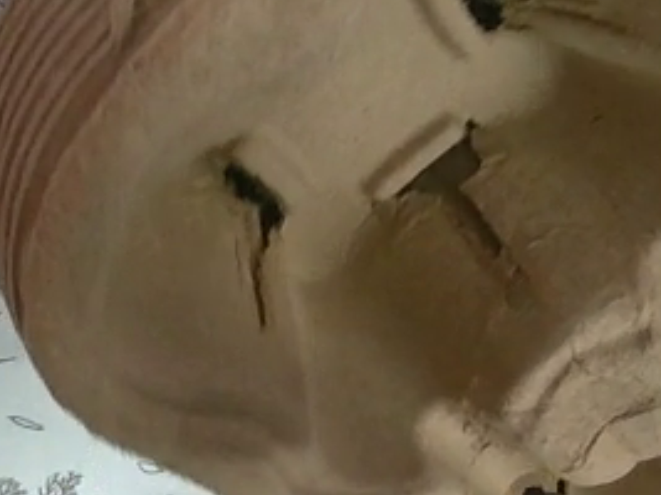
Query: What depth would a depth sensor at the camera report for point (x=488, y=342)?
A: 6.6 cm
B: 15.3 cm
C: 23.2 cm
D: 10.0 cm
Result: B
Query: Could you estimate how far point (x=607, y=219) is from the camera?
A: 8.1 cm
B: 2.3 cm
C: 4.3 cm
D: 15.1 cm
Result: D
Query: Give me the depth of point (x=575, y=246).
A: 6.9 cm
B: 15.1 cm
Result: B
